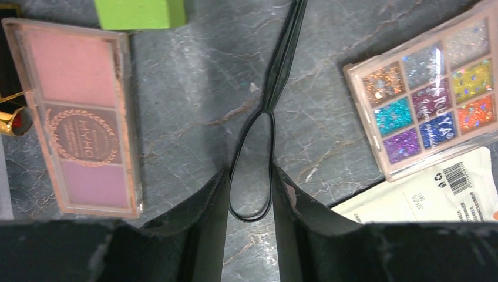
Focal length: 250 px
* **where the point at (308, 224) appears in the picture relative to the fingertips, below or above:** Below.
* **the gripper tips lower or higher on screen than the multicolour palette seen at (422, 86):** Lower.
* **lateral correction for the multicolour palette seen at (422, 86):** Right.
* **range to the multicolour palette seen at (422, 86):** 12 cm.
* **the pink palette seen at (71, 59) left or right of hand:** Left.
